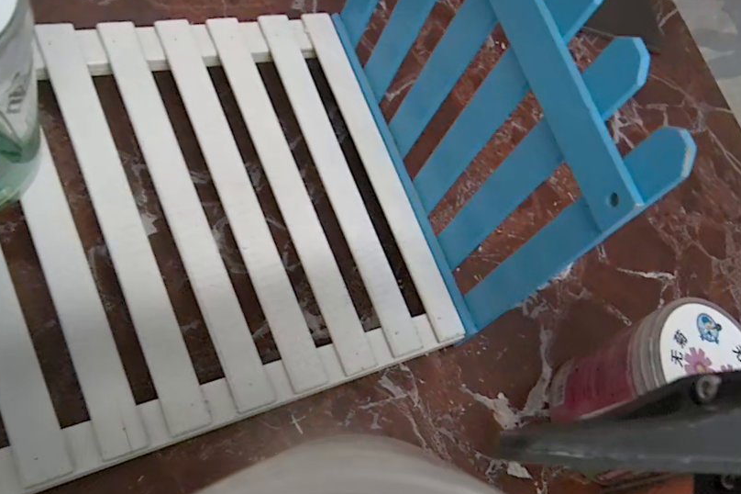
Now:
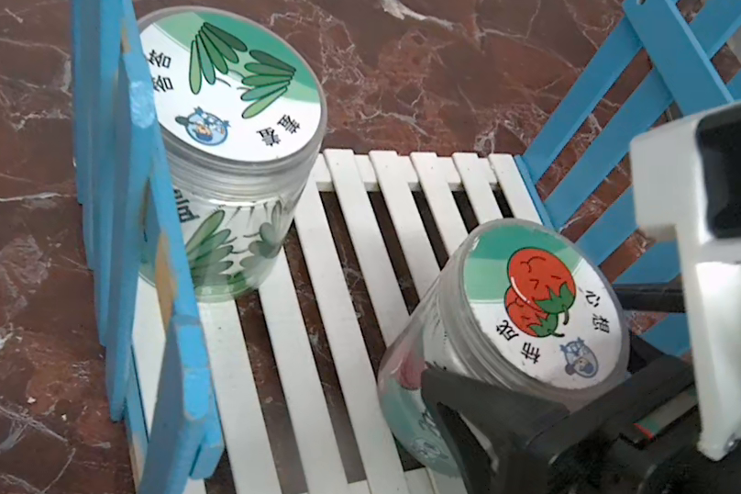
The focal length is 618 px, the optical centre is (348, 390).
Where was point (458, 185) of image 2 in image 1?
[265, 55]
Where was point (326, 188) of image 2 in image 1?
[101, 72]
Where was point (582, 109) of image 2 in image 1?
out of view
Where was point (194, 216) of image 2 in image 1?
out of view
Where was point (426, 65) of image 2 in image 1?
out of view
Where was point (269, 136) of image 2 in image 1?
out of view
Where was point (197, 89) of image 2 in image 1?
out of view
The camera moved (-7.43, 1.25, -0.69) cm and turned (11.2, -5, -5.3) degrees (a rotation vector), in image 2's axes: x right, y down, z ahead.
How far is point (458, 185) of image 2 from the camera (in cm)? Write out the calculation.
Match in image 1: (265, 55)
Lens distortion: small, but non-square pixels can throw off triangulation
Estimated depth ≈ 41.0 cm
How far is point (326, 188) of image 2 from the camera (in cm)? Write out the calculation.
Match in image 1: (101, 72)
Lens distortion: small, but non-square pixels can throw off triangulation
Estimated depth ≈ 37.0 cm
